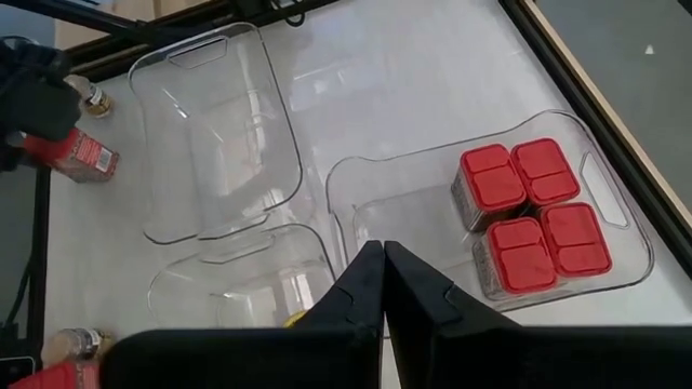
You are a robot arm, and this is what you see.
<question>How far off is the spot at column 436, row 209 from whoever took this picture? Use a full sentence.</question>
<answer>The spot at column 436, row 209 lies at roughly 428 millimetres from the camera.</answer>
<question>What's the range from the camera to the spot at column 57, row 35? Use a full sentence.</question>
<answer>Measured from the camera, the spot at column 57, row 35 is 604 millimetres away.</answer>
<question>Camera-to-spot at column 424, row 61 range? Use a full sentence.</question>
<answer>The estimated depth of the spot at column 424, row 61 from the camera is 511 millimetres.</answer>
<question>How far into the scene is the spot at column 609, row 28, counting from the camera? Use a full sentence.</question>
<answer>In camera coordinates, the spot at column 609, row 28 has a depth of 1505 millimetres.</answer>
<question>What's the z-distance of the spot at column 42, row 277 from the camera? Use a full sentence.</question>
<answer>From the lens, the spot at column 42, row 277 is about 453 millimetres away.</answer>
